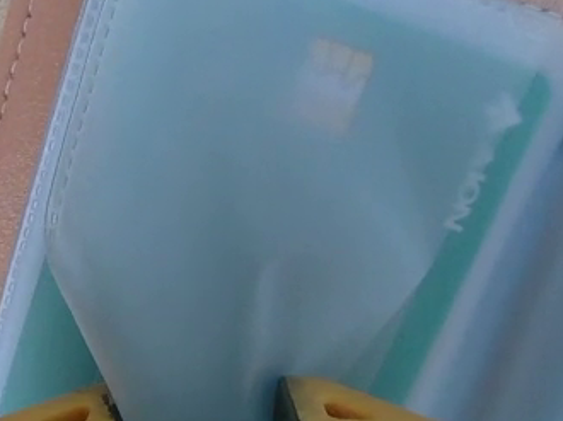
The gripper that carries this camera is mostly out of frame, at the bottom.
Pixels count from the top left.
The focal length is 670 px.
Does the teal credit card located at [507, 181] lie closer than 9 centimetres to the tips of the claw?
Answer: Yes.
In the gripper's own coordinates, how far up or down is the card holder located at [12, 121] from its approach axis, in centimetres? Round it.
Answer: 3 centimetres up.
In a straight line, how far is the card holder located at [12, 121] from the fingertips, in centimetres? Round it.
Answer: 5 centimetres.
